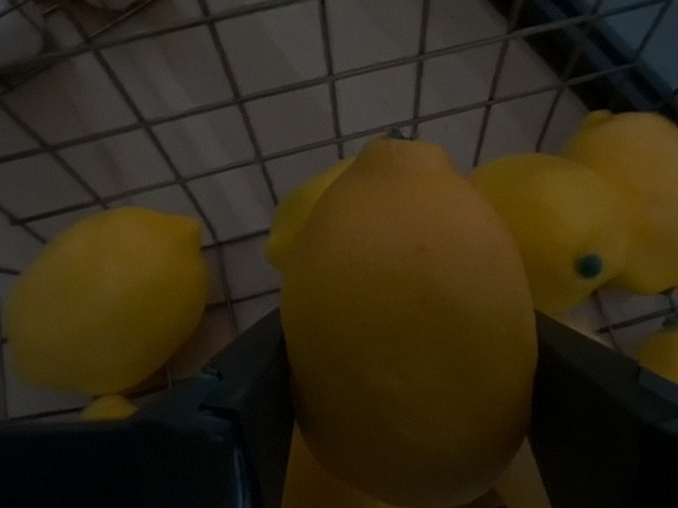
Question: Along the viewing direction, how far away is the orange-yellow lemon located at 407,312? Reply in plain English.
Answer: About 7.7 cm from the camera.

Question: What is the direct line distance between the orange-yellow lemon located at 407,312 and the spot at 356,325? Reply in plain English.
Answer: Looks like 0.9 cm.

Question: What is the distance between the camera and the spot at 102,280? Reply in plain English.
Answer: Roughly 14.4 cm from the viewpoint.

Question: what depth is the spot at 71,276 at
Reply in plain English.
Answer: It's roughly 14.3 cm from the lens.

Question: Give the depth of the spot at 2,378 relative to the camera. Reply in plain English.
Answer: 17.8 cm, roughly.

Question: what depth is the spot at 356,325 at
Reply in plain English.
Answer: The camera is 7.8 cm from the spot at 356,325.

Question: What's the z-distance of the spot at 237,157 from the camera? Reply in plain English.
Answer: 20.3 cm from the camera.

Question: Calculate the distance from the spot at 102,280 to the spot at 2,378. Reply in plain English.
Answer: I get 7.3 cm.

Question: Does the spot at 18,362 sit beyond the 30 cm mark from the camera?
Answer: Nope.

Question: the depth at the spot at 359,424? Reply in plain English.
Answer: Around 8.2 cm.

